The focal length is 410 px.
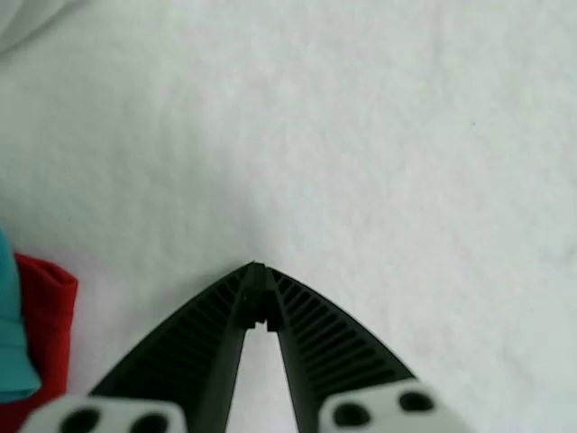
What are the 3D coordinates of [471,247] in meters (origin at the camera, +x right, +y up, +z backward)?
(0.062, -0.011, -0.138)

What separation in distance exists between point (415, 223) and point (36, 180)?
13.2cm

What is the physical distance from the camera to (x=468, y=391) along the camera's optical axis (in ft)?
0.481

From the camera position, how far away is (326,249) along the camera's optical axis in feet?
0.470

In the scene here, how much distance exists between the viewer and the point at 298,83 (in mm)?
134

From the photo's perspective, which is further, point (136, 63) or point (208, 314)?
point (136, 63)

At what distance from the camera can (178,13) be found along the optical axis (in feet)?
0.438

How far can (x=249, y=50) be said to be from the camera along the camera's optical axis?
0.440ft

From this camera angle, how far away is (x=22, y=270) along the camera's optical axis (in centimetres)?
13.1

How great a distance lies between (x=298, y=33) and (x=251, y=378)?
4.83 inches

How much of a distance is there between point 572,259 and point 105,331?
0.167 m

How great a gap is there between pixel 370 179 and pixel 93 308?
4.36 inches

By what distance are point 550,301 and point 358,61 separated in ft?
0.342

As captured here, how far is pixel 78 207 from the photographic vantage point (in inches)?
5.69

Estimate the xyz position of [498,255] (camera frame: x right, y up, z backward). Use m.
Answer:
(0.071, -0.014, -0.138)

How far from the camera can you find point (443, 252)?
140 mm

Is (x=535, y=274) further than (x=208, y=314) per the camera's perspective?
Yes

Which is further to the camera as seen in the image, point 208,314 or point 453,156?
point 453,156

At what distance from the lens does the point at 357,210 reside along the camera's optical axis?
0.461ft

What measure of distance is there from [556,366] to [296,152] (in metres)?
0.119

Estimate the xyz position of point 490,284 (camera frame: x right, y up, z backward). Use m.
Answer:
(0.069, -0.024, -0.139)
